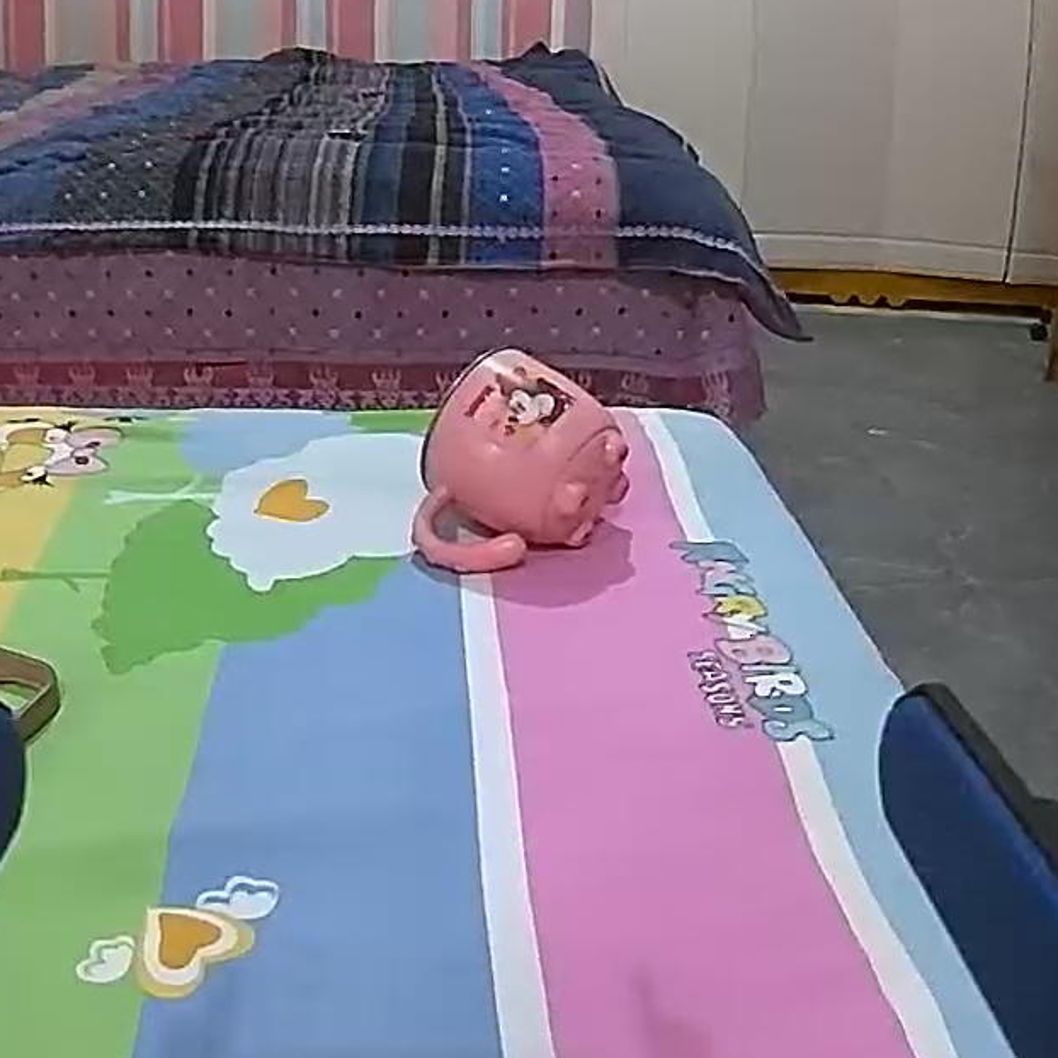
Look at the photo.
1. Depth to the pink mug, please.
17.6 inches
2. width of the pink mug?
3.3 inches
